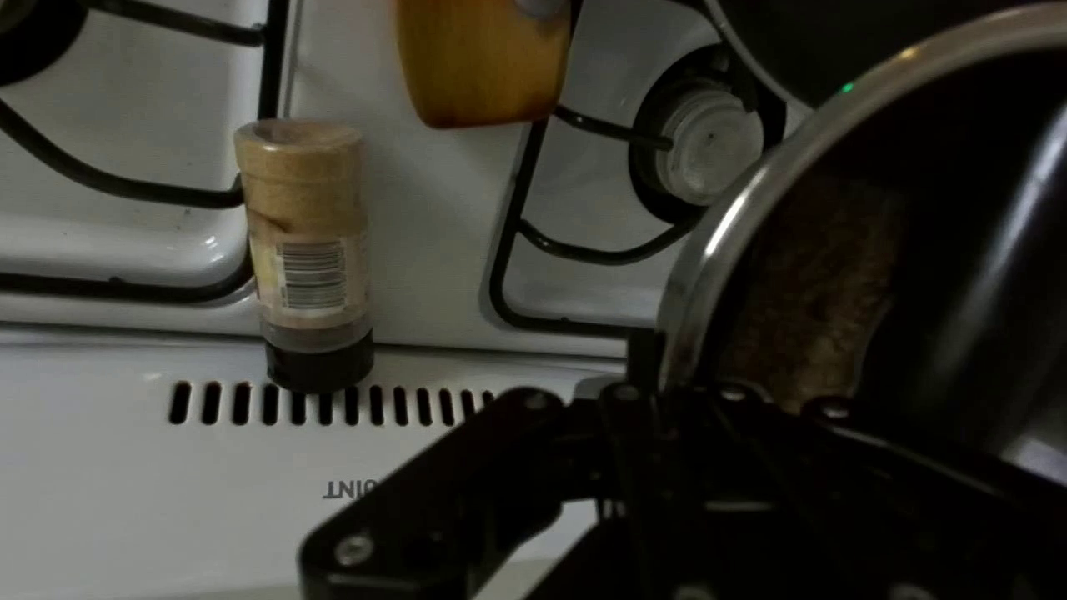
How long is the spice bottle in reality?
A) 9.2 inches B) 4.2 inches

B)

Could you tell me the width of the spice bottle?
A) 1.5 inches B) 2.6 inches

A)

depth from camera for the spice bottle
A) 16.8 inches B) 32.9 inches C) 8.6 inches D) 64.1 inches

C)

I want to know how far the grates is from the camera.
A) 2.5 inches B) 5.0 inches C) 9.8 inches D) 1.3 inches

C)

